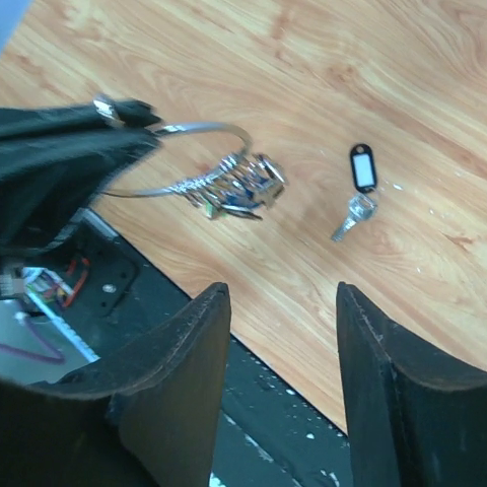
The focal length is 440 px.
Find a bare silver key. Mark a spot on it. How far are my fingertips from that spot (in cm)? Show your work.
Where the fingertips would meet: at (265, 293), depth ~ 14.9 cm
Bare silver key: at (363, 205), depth ~ 41.0 cm
Ahead = object depth - fingertip depth = 41.0 - 14.9 = 26.1 cm
Right of the fingertips ~ 8.2 cm
Down from the fingertips ~ -5.1 cm
Straight-line distance = sqrt(ahead**2 + right**2 + down**2) = sqrt(26.1**2 + 8.2**2 + (-5.1)**2) = 27.8 cm
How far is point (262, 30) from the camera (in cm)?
45.6
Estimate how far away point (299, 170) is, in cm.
43.3
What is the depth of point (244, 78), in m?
0.46
